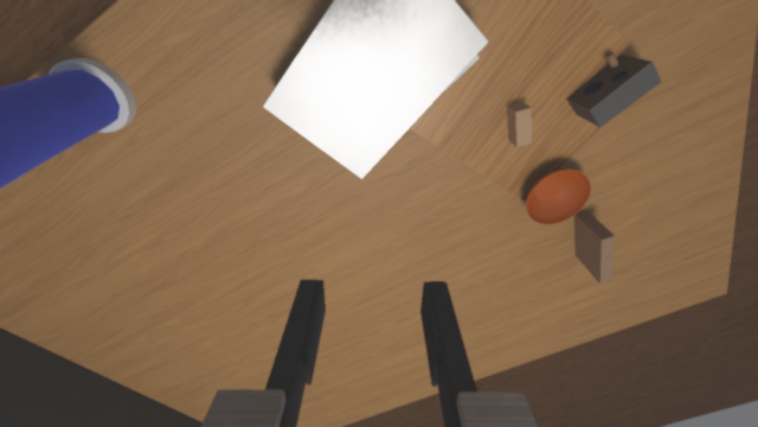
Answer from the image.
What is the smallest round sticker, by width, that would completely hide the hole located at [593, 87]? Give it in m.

0.024 m

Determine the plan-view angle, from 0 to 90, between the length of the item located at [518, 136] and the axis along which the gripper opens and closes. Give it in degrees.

73 deg

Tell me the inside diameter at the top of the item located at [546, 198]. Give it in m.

0.102 m

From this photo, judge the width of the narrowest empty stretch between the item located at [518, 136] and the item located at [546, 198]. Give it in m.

0.065 m

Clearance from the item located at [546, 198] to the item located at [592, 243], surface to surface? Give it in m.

0.034 m

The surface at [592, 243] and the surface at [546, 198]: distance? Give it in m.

0.111 m

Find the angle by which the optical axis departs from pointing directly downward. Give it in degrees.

34 deg

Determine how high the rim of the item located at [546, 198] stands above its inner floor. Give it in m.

0.033 m

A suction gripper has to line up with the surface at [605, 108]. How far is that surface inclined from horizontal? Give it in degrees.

1 deg

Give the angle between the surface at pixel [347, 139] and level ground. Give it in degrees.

0 deg

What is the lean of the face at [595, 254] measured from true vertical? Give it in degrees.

1 deg

